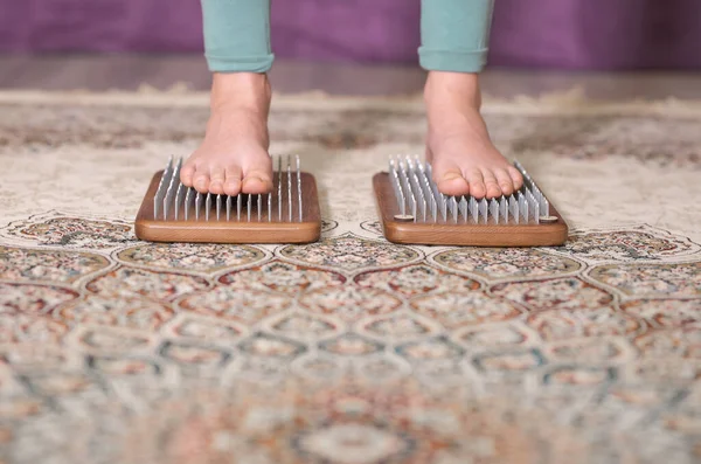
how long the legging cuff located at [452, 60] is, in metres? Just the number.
0.08
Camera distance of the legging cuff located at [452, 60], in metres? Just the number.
1.71
